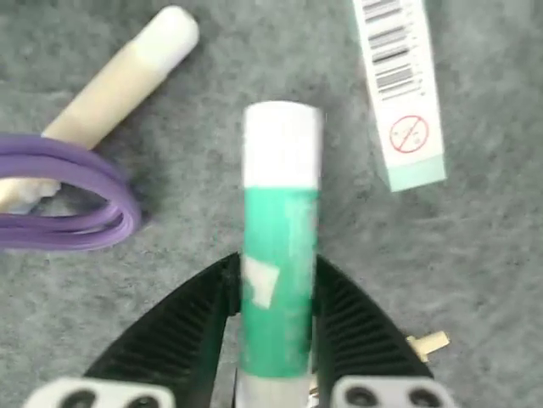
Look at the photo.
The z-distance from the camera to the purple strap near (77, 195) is 132 millimeters.
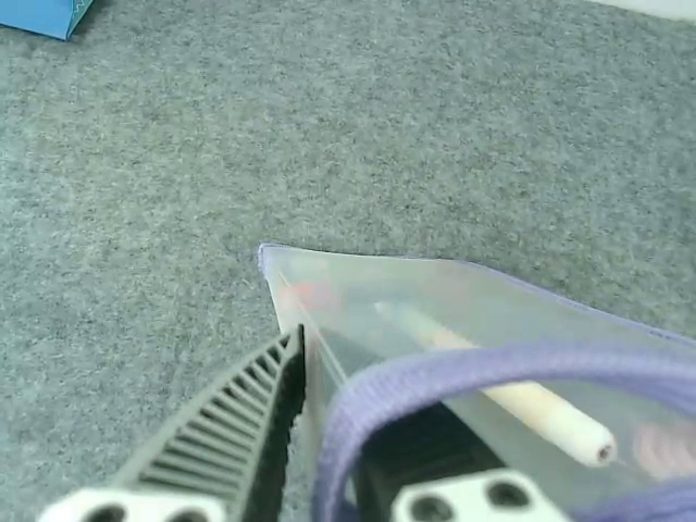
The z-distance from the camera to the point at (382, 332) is 255 millimeters.
